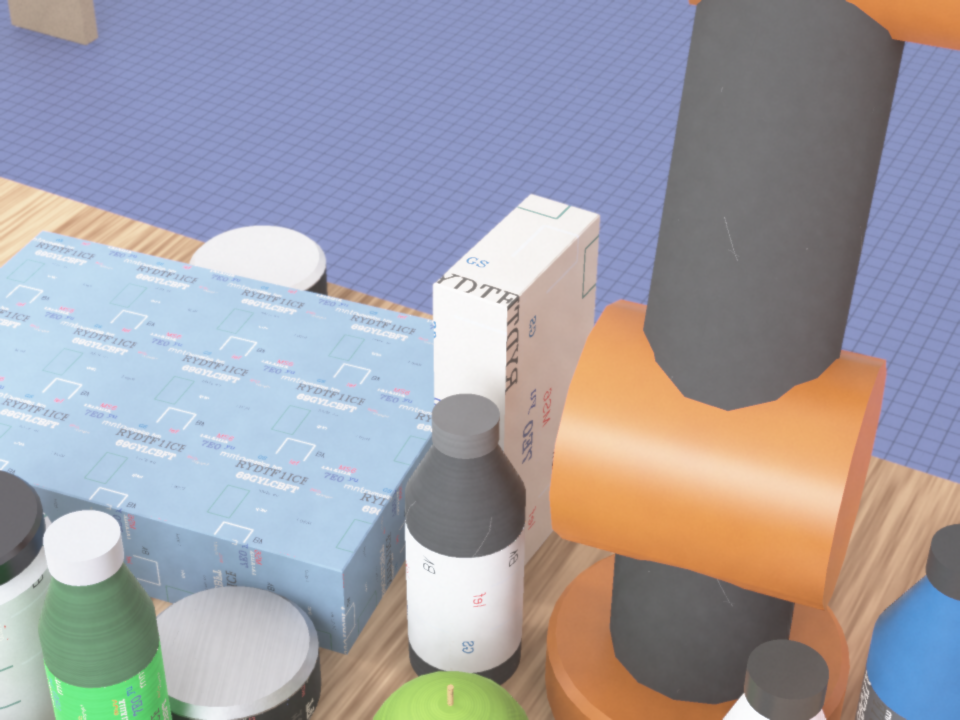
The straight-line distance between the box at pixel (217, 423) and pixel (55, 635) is 0.22 meters.
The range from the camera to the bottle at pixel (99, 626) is 0.67 meters.
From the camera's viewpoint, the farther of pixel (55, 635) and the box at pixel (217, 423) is the box at pixel (217, 423).
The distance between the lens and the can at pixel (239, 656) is 0.77 meters.
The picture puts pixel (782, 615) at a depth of 0.74 meters.
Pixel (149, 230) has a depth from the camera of 1.14 meters.
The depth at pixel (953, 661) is 0.64 meters.
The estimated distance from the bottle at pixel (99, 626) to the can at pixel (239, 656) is 0.12 meters.
